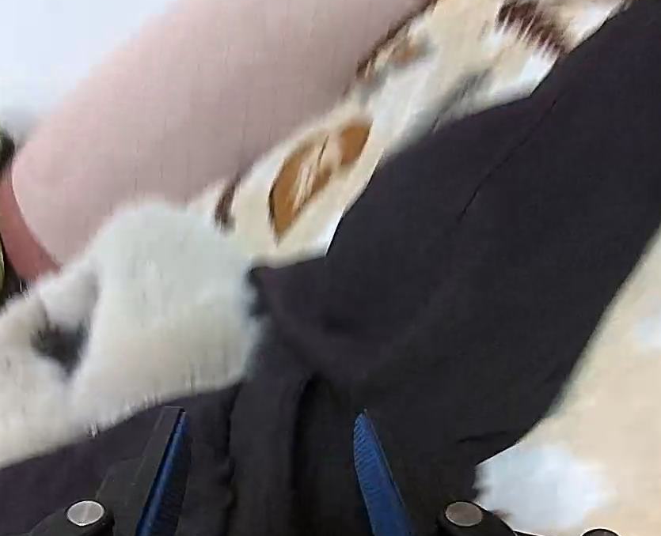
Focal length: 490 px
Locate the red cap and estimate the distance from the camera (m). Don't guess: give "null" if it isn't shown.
null

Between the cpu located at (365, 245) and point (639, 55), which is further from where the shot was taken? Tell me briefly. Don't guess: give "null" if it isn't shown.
null

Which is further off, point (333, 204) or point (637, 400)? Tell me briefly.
My answer is point (333, 204).

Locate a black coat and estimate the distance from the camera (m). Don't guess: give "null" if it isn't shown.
(501, 254), 0.212 m

